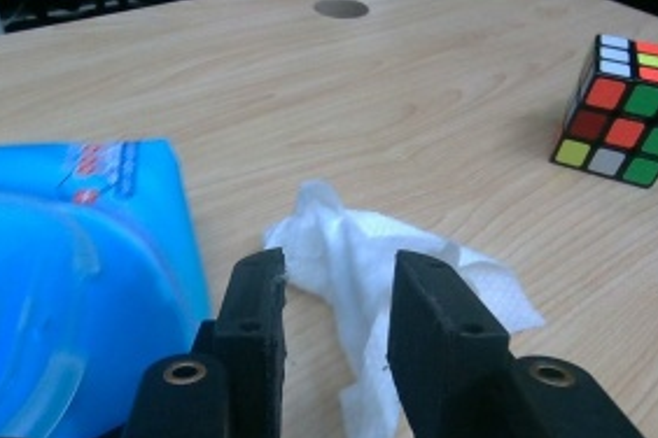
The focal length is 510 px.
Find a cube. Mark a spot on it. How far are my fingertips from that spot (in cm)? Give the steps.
Where the fingertips would meet: pixel (337, 306), depth ≈ 11.2 cm
Cube: pixel (642, 96), depth ≈ 25.5 cm
Ahead = object depth − fingertip depth = 25.5 − 11.2 = 14.3 cm
Right of the fingertips ≈ 16.9 cm
Down from the fingertips ≈ -9.8 cm
Straight-line distance = √(ahead² + right² + down²) = √(14.3² + 16.9² + (-9.8)²) = 24.2 cm
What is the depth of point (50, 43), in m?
0.388
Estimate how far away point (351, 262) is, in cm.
19.2
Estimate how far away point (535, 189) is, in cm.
27.9
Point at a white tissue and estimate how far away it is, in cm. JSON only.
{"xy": [341, 243], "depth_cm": 19.9}
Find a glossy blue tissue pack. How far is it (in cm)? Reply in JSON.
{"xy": [1, 280], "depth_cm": 13.3}
